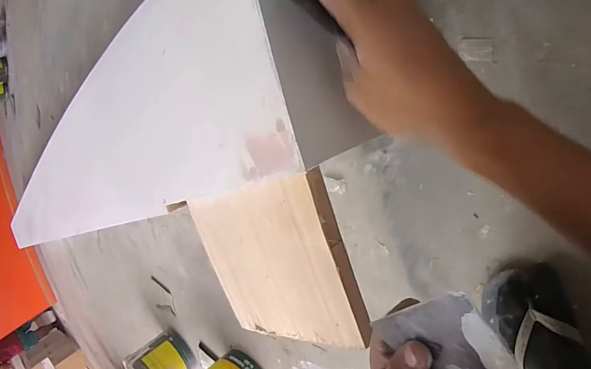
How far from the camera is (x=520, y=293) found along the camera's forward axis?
15.00 inches

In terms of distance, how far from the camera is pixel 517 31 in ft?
1.07

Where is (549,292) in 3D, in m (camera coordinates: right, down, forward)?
(0.287, 0.122, 0.363)

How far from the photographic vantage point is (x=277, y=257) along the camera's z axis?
1.061ft

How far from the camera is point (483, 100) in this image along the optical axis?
0.701 feet

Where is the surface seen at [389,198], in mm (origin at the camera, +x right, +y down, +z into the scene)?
(121, 18, 495)

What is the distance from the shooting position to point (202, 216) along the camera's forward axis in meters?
0.37

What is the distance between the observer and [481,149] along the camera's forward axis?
0.657 ft

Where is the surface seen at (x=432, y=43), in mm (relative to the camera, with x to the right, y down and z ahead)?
(78, -87, 213)

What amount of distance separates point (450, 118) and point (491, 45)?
21.2 cm

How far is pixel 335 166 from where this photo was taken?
0.53m

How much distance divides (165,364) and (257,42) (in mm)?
1117

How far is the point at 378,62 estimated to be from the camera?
0.21 meters

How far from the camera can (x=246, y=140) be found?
0.876 ft
